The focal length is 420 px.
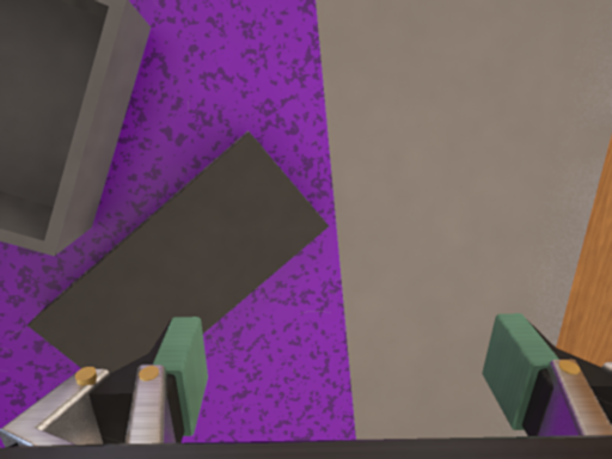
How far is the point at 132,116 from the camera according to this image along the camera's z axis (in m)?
0.278

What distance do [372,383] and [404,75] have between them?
9.81 inches

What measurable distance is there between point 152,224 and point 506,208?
0.890ft

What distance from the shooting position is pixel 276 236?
28.7 centimetres

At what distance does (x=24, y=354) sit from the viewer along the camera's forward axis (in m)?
0.304

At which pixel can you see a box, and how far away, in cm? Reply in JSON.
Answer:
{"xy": [184, 261], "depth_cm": 28.0}

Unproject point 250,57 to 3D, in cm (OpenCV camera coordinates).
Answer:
(-3.7, -11.4, 28.2)

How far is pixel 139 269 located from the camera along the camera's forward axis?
0.276 meters

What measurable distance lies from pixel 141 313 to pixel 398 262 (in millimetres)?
195

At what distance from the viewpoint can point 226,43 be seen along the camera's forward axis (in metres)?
0.277

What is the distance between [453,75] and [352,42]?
80 mm

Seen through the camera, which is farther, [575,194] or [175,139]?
[575,194]

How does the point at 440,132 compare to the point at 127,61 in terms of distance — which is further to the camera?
the point at 440,132

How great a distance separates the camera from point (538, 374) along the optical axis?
0.355ft

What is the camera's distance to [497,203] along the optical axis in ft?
1.117

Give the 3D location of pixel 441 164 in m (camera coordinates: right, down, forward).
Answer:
(0.104, -0.050, 0.324)

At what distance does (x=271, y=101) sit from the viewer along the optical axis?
291mm
